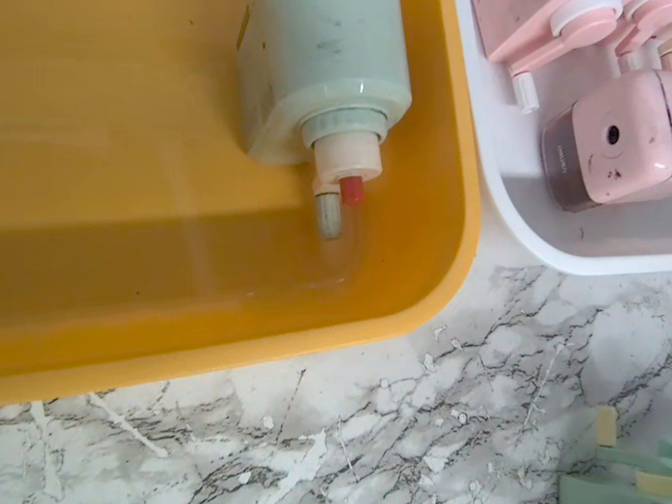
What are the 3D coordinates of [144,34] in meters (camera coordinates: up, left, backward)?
(0.093, 0.086, -0.254)

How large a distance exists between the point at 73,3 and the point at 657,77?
0.886 ft

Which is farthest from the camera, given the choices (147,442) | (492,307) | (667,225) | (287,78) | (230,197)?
(667,225)

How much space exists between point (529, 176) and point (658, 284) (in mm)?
111

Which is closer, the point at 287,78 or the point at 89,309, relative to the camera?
the point at 287,78

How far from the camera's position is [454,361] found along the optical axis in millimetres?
278

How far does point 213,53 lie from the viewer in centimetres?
26.2

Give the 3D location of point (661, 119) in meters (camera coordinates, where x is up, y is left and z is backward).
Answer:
(0.059, -0.154, -0.244)

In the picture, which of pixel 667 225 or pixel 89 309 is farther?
pixel 667 225

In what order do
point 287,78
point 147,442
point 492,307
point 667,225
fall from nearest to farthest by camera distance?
point 287,78 < point 147,442 < point 492,307 < point 667,225

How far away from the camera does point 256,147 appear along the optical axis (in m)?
0.243

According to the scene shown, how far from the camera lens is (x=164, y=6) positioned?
0.847ft

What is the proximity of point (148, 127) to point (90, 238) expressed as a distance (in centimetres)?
5.2

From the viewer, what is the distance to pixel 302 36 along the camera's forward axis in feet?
0.634

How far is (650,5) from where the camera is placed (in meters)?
0.280

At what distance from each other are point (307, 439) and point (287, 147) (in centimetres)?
12.3

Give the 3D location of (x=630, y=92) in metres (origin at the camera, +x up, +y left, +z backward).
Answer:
(0.072, -0.143, -0.251)

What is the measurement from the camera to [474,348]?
282 millimetres

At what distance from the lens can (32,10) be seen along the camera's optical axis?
0.241 m

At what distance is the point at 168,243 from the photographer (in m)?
0.244

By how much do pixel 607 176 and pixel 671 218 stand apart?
0.108m

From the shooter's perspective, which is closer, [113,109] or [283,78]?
[283,78]

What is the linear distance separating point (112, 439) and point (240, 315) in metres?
0.068
